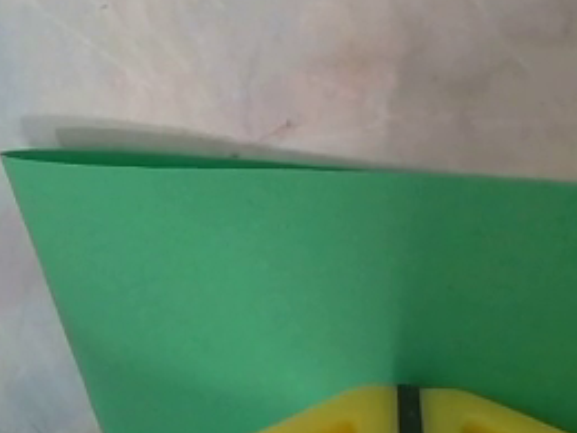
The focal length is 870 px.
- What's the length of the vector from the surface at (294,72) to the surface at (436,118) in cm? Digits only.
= 1.7
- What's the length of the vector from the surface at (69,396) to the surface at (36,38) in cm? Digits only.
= 6.5
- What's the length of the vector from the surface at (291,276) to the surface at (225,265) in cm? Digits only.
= 1.1
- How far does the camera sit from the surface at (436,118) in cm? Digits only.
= 7.7
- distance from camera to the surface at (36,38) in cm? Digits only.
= 11.5
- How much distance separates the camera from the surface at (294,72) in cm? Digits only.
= 8.6
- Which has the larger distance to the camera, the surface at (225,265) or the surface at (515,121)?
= surface at (225,265)
